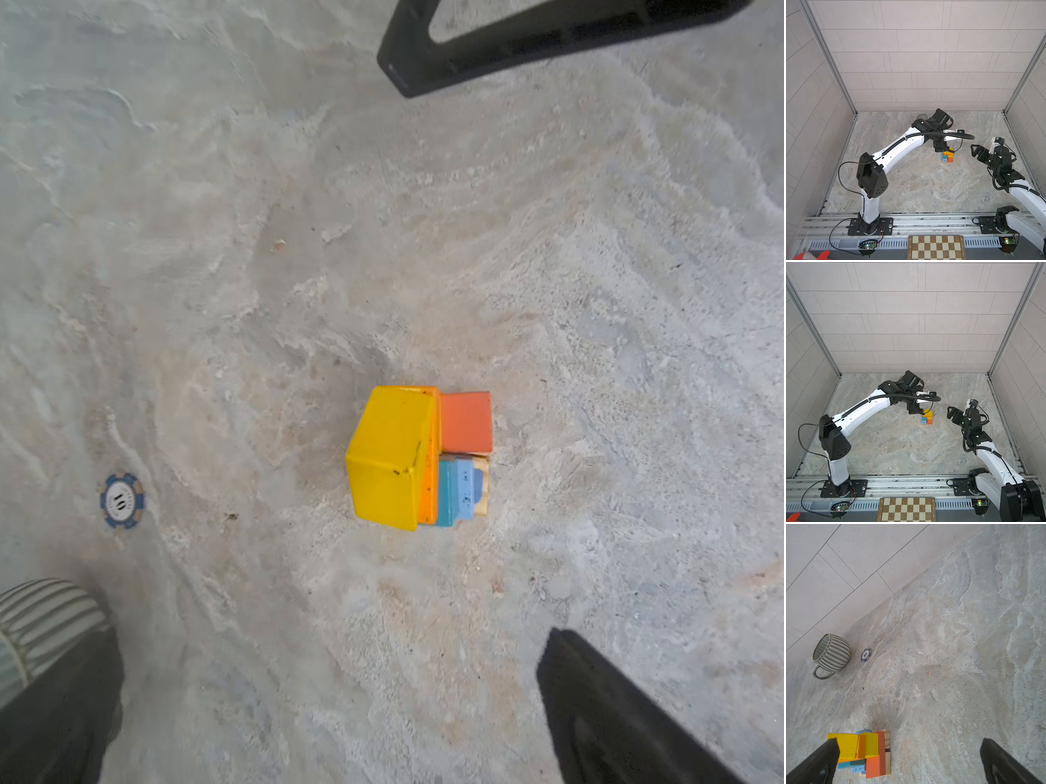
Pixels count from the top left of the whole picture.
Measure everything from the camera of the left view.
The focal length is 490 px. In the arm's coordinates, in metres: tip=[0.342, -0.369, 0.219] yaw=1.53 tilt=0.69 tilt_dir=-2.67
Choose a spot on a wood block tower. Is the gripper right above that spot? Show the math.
Wood block tower: pixel (417, 456)
Going straight down, the gripper lands at: (444, 525)
Gap right in the image: about -0.008 m
Gap up in the image: about 0.031 m
Image right, in the arm's axes = (cos(yaw), sin(yaw)) = (cos(1.53), sin(1.53)) = (0.041, 0.999)
Image up, in the arm's axes = (-sin(yaw), cos(yaw)) = (-0.999, 0.041)
Move = gap right * image right + gap up * image up = -0.008 * (0.041, 0.999) + 0.031 * (-0.999, 0.041) = (-0.031, -0.007) m
Goal = tip + move = (0.342, -0.369) + (-0.031, -0.007) = (0.311, -0.376) m
Distance to move = sqrt((-0.031)^2 + (-0.007)^2) = 0.032 m
Lined up (within 0.02 m)? 0.032 >= 0.02, so no
